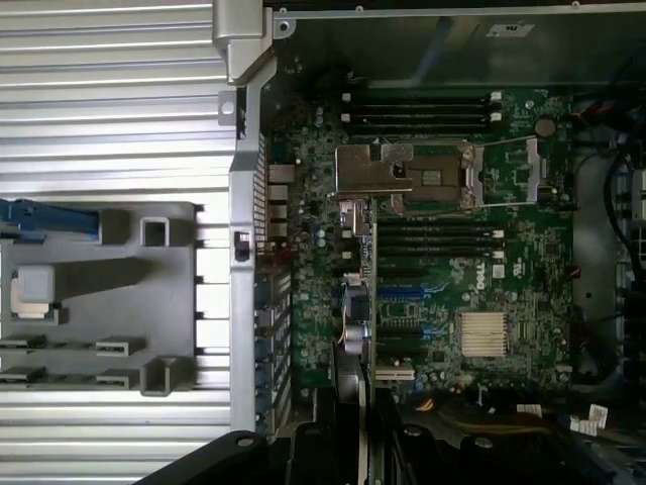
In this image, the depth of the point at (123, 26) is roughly 44 centimeters.
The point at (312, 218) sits 41 centimeters from the camera.
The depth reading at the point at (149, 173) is 44 centimeters.
